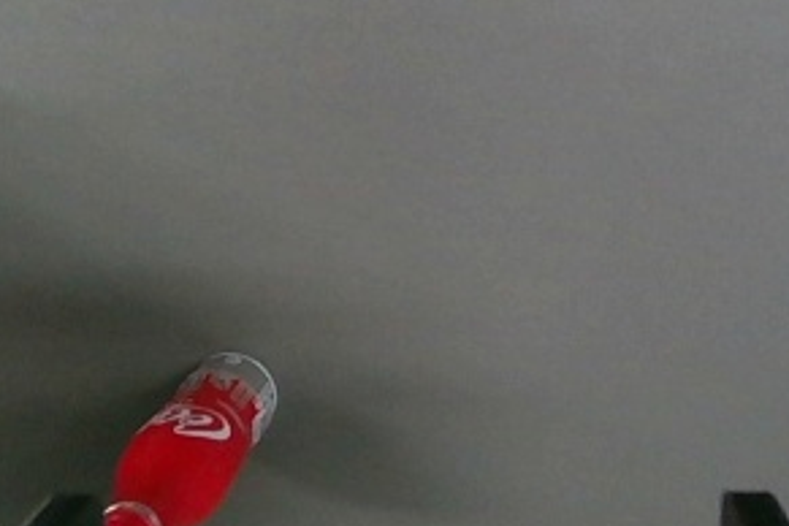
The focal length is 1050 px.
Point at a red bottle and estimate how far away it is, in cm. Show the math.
Location: (180, 464)
Edges: (142, 432), (218, 501)
Size in pixels = sqrt((218 - 142)**2 + (501 - 432)**2) = 103 px
Actual size ~ 4.9 cm
Distance = focal length * actual size / size in pixels = 1050 * 4.9 / 103 = 50.0 cm
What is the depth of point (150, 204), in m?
0.60
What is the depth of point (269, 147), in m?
0.59
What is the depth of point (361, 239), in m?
0.60
